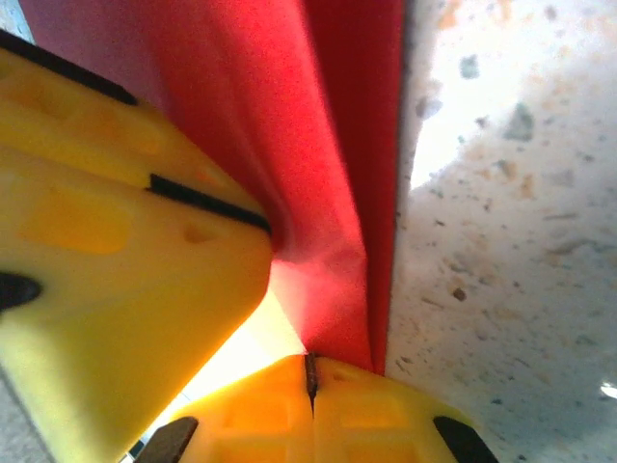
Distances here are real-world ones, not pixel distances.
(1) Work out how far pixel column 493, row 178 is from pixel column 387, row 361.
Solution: 4.5 cm.
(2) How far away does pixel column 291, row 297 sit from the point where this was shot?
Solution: 7.8 cm.
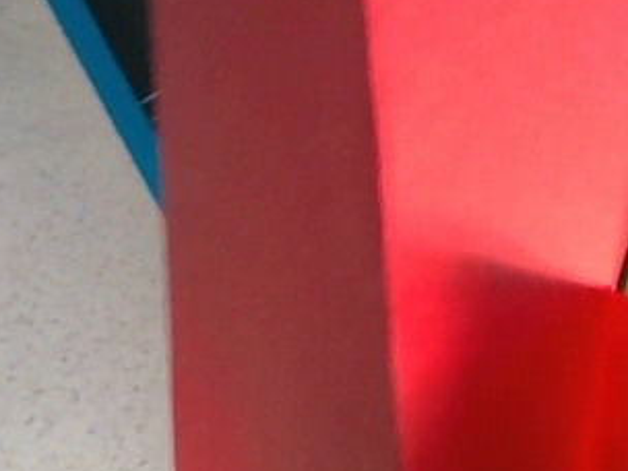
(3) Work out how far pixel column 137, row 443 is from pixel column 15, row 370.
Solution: 10.0 cm.
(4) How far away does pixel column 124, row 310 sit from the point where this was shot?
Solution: 60.1 cm.
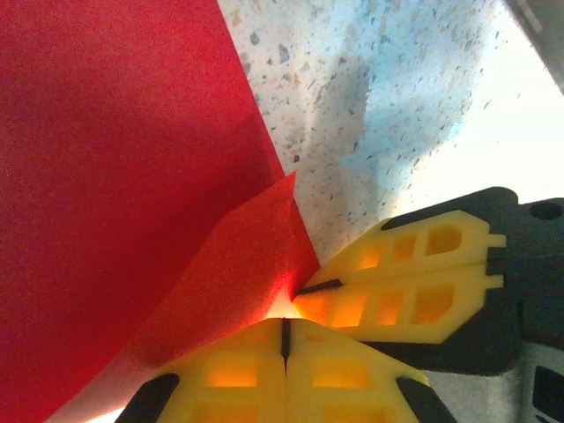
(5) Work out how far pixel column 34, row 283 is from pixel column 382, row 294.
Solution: 7.7 cm.
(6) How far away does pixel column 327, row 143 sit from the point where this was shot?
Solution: 9.2 cm.
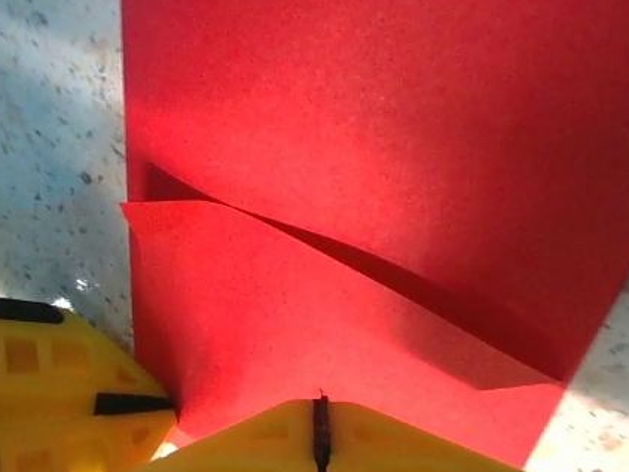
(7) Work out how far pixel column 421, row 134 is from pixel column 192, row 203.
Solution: 5.3 cm.
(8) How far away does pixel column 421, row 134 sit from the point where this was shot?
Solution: 9.1 cm.
